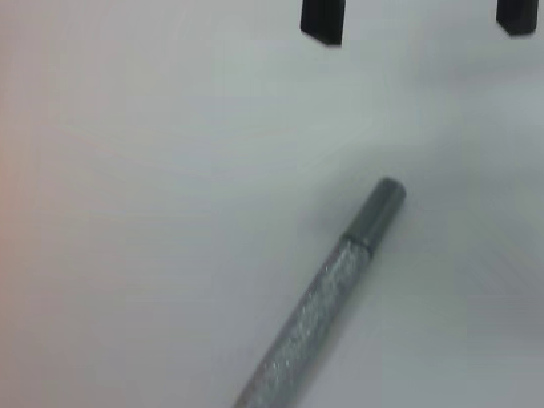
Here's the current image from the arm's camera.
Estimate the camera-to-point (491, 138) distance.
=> Point (491, 138) sits about 337 mm away.
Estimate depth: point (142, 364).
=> Around 299 mm.
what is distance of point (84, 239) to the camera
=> Around 337 mm.
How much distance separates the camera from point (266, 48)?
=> Roughly 389 mm.
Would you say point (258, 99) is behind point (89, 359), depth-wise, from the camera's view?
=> yes
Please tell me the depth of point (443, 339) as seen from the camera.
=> Approximately 288 mm.
